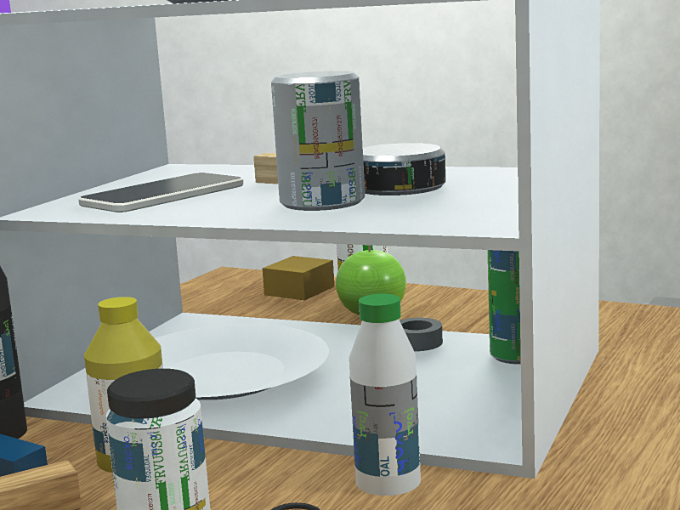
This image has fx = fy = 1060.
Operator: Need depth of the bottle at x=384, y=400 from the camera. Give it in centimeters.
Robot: about 75.8 cm
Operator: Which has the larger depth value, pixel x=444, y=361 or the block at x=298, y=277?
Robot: the block at x=298, y=277
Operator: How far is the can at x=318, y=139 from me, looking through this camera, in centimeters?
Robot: about 86.6 cm
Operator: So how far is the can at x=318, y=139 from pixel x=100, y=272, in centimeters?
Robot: about 32.9 cm
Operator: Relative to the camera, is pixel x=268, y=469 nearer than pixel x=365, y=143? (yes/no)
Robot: yes
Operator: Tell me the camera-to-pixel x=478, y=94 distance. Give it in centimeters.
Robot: about 340.4 cm
